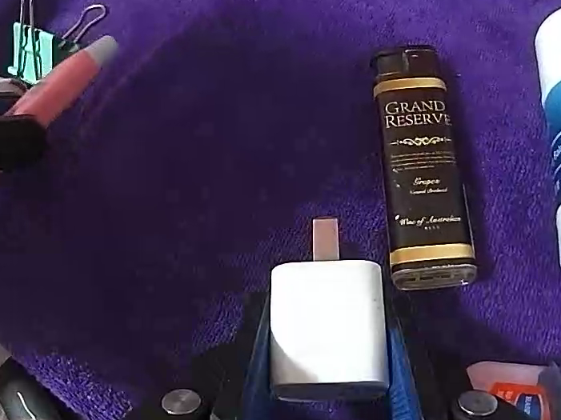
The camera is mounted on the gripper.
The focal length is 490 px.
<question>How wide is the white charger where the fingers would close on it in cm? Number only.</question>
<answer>2.6</answer>
